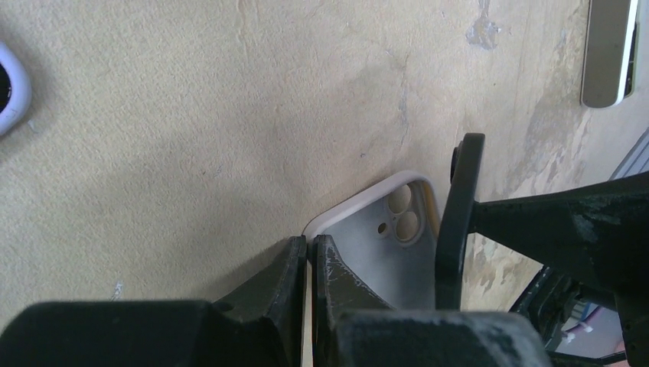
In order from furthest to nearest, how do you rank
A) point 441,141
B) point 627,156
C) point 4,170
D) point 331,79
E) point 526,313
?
point 627,156, point 526,313, point 441,141, point 331,79, point 4,170

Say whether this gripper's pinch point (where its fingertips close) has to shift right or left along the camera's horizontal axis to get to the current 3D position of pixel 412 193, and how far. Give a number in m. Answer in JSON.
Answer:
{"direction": "right", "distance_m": 0.053}

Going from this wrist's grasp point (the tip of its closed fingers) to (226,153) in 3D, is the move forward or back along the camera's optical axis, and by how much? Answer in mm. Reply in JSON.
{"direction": "back", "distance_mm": 22}

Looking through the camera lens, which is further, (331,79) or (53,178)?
(331,79)

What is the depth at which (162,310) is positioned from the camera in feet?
0.111

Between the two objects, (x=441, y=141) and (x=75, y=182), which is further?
(x=441, y=141)

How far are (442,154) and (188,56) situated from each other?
0.494 feet

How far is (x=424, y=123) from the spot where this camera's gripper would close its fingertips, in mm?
96

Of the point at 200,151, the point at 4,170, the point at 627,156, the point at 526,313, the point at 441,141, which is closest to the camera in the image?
the point at 4,170

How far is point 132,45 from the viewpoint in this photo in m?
0.103

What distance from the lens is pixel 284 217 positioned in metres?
0.147

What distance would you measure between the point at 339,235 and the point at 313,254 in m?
0.033

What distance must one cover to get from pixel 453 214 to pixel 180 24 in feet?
0.356

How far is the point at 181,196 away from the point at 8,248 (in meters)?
0.049

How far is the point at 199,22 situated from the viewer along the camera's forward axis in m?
0.112

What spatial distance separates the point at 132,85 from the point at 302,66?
64mm

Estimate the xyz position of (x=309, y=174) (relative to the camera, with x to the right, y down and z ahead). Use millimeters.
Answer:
(-9, -5, 150)

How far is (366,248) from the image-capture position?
0.171m

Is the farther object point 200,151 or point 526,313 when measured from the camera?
point 526,313

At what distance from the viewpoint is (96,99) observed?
0.100 meters

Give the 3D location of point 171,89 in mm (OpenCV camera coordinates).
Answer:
(-54, -33, 111)

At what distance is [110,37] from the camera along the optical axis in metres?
0.099

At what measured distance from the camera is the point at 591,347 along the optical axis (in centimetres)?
45.7

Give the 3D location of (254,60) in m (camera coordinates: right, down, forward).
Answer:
(-0.029, -0.048, 0.126)

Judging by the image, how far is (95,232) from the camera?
0.107m

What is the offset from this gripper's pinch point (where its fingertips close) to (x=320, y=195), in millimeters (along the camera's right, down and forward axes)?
(3, -21, 7)

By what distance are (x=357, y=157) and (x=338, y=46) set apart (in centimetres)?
5.2
